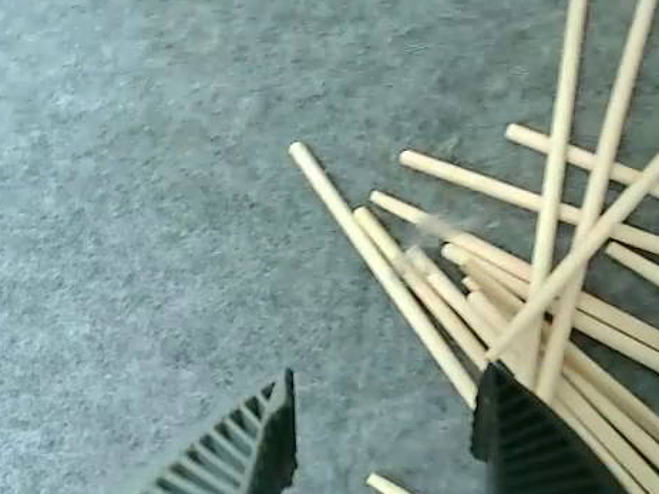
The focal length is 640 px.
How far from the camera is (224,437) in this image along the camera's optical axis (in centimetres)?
10.6

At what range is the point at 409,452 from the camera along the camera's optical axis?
213mm

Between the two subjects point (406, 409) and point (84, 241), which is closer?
point (406, 409)

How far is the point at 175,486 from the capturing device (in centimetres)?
9.5

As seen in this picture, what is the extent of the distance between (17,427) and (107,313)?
55 millimetres

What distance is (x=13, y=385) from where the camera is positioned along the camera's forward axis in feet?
0.830

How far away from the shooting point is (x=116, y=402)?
9.50 inches

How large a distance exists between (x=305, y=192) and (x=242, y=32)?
77mm

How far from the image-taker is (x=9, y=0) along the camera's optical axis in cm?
30.5

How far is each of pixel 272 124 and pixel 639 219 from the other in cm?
14.0

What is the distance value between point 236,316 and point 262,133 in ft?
0.242

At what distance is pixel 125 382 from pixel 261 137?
0.108 metres

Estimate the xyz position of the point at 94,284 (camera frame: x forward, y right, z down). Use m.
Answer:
(0.257, -0.093, 0.015)

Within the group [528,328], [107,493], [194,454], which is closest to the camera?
[194,454]

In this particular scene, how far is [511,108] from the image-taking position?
0.238m

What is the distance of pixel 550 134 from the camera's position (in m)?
0.232

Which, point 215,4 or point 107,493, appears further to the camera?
point 215,4

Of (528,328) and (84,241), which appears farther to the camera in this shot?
(84,241)

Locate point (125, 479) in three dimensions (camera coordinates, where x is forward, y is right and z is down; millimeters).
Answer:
(233, -74, 85)

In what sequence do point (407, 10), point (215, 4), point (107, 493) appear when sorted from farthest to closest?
point (215, 4) → point (407, 10) → point (107, 493)

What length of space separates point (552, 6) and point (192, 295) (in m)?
0.174

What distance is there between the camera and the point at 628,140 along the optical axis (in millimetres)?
226

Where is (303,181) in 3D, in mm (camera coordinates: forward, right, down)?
(249, -10, -25)
